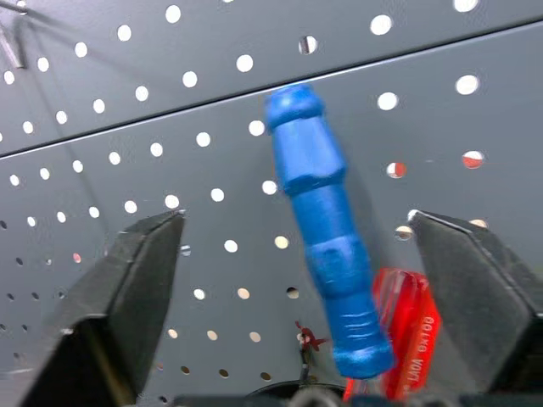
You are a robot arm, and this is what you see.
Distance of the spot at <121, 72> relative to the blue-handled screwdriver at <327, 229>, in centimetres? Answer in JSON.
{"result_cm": 13.0}

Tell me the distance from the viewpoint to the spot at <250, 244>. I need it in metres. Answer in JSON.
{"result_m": 0.165}

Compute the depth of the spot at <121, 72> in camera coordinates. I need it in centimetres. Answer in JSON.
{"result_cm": 16.4}

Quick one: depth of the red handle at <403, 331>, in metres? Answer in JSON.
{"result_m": 0.121}

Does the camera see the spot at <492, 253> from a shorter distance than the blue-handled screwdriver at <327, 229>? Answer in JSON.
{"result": true}

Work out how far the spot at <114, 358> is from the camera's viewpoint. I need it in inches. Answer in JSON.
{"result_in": 2.5}

